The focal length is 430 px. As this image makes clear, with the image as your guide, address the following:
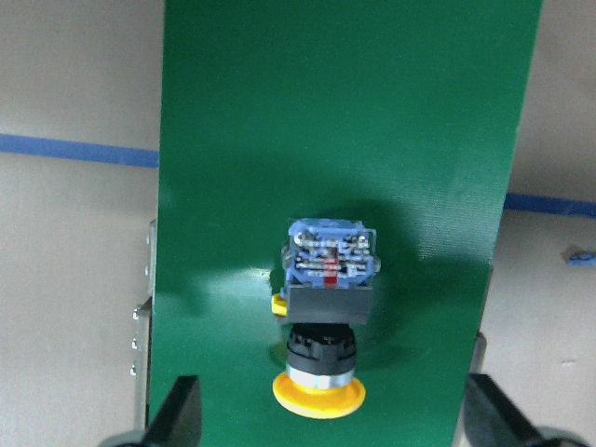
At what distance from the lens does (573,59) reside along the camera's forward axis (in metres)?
0.248

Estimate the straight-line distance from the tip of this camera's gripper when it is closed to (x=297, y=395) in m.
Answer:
0.023

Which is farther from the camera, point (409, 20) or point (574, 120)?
point (574, 120)

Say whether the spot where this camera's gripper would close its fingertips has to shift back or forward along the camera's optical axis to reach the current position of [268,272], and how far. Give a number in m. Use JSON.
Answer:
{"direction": "forward", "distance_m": 0.029}

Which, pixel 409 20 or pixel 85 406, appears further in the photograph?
pixel 85 406

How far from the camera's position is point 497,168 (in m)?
0.185

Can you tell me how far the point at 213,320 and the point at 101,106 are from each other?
137mm

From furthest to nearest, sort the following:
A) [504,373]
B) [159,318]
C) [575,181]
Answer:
1. [504,373]
2. [575,181]
3. [159,318]

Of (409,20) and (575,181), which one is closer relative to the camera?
(409,20)

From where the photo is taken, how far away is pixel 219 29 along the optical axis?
16.8 cm

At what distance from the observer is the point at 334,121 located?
0.178m

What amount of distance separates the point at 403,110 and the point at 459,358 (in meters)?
0.118

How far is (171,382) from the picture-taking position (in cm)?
19.8

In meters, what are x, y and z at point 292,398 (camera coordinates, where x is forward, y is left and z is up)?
(0.175, 0.004, -0.071)

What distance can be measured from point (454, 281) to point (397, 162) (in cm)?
6.1

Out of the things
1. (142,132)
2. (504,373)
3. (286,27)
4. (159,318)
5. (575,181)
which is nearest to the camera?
(286,27)

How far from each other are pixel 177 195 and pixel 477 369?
16.2 cm

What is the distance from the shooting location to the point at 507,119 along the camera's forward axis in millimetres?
181

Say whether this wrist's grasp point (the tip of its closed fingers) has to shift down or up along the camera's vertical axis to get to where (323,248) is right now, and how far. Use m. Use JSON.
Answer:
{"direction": "up", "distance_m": 0.049}

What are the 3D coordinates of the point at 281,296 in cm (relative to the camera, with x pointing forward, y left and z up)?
(18.4, 0.9, -3.1)

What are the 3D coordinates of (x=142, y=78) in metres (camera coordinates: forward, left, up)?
(0.236, 0.088, 0.079)

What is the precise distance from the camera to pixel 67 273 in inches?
10.08

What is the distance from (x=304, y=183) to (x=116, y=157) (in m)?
0.124

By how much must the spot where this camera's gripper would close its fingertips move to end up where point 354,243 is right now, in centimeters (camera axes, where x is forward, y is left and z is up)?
(0.8, -0.9, 5.0)

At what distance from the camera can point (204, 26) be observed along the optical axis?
0.548 feet

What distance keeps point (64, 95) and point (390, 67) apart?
176 millimetres

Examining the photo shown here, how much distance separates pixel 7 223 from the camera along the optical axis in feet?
0.812
